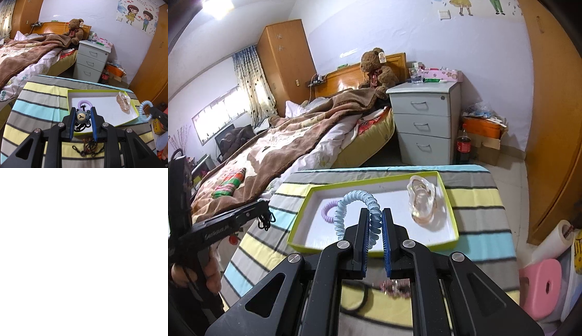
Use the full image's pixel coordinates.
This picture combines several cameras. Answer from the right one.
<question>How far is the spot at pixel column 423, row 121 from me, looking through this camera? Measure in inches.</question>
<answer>approximately 35.6in</answer>
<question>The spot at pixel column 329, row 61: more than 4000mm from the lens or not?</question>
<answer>no</answer>
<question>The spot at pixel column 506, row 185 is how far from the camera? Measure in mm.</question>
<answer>approximately 790mm</answer>
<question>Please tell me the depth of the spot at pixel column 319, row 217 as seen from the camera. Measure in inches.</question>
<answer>approximately 12.2in</answer>
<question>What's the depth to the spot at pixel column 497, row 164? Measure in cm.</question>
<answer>approximately 94.3cm</answer>
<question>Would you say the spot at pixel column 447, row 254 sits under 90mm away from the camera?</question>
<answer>no</answer>
